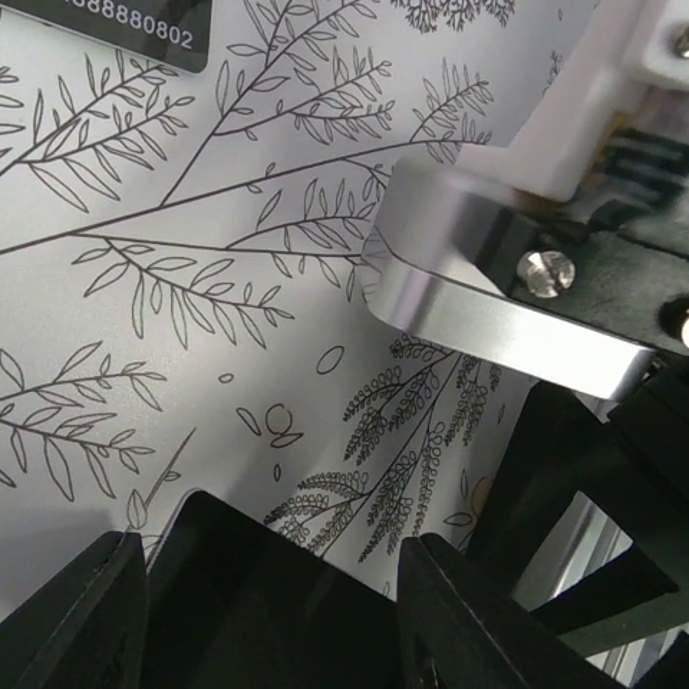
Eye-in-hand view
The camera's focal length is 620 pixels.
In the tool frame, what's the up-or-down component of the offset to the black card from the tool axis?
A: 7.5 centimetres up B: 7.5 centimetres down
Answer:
A
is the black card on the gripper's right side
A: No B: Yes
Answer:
A
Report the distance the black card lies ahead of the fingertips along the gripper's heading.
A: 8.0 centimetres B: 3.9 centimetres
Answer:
B
